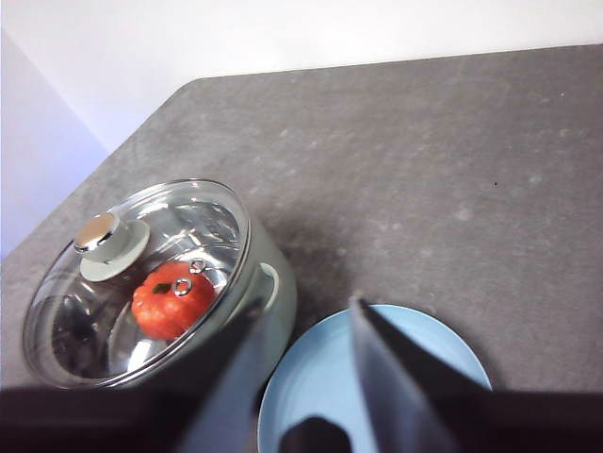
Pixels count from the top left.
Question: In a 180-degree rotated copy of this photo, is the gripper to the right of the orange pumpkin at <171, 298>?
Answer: no

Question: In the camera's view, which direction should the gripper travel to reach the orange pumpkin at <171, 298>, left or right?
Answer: left

